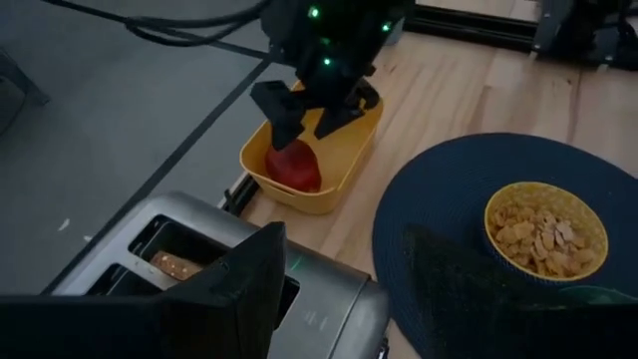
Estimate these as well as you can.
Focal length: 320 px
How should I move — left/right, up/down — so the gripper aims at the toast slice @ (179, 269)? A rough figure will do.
left 107 mm, then down 75 mm

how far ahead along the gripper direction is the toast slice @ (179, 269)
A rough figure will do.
89 mm

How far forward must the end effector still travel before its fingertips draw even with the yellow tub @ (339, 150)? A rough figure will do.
402 mm

